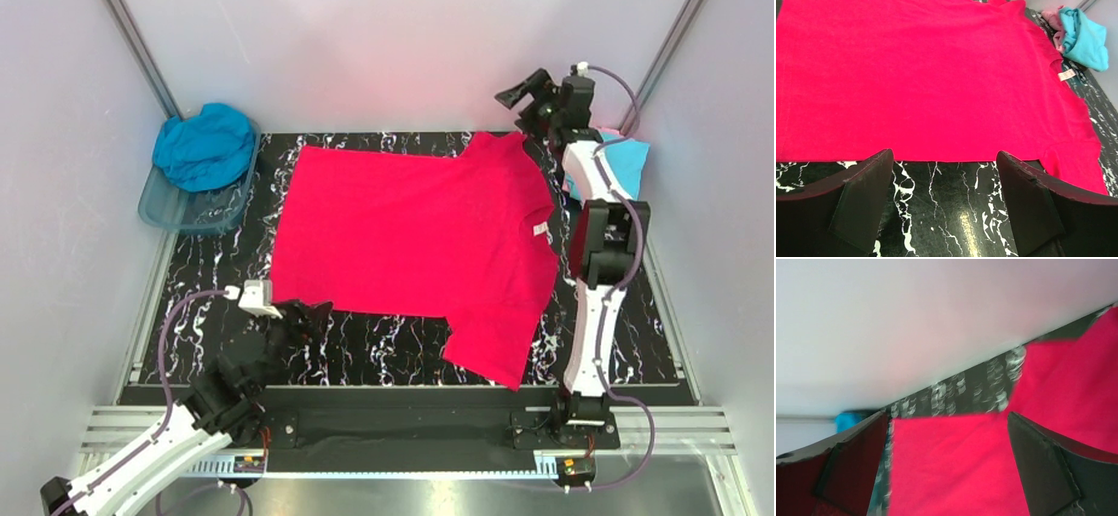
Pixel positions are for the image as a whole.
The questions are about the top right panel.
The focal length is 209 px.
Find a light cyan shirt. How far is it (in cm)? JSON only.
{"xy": [1086, 37], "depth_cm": 64.2}
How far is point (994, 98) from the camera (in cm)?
40.5
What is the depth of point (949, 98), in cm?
35.2
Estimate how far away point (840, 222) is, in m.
0.08
